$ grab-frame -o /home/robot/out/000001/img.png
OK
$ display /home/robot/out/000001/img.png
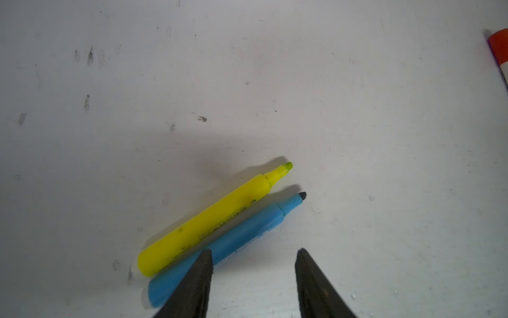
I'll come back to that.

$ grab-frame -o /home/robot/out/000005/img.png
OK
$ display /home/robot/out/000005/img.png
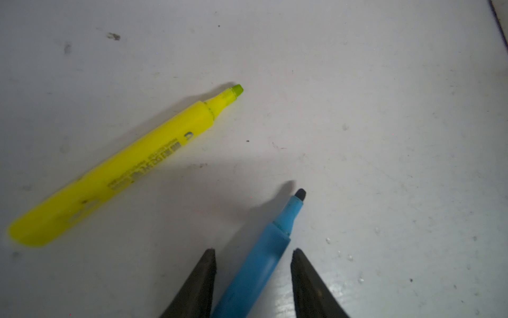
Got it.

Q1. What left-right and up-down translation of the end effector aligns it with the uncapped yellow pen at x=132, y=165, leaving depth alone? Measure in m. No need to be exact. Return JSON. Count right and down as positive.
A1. {"right_m": -0.06, "down_m": -0.05}

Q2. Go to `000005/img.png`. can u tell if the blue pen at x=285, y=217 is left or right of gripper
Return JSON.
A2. {"value": "right"}

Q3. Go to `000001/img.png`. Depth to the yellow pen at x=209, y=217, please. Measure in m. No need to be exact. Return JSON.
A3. {"value_m": 0.12}

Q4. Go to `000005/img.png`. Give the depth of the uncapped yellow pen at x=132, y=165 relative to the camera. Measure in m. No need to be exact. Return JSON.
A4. {"value_m": 0.08}

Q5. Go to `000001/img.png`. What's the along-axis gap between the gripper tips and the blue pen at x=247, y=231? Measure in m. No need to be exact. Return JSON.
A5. {"value_m": 0.03}

